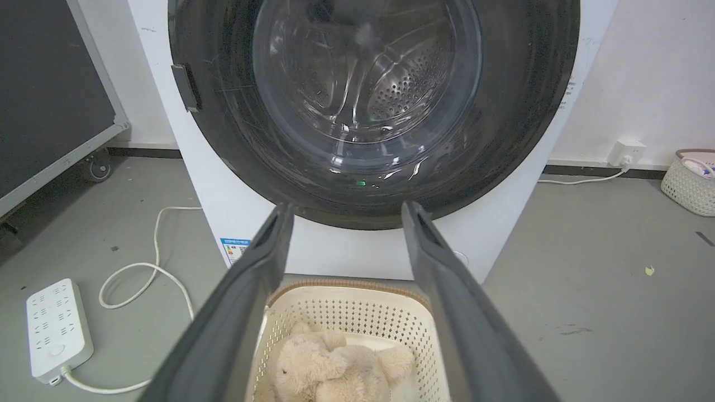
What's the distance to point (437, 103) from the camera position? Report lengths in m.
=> around 0.420 meters
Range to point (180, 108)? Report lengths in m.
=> around 0.402 meters
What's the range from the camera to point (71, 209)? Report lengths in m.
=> around 0.882 meters
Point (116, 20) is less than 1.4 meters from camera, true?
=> yes
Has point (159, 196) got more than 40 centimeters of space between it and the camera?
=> yes
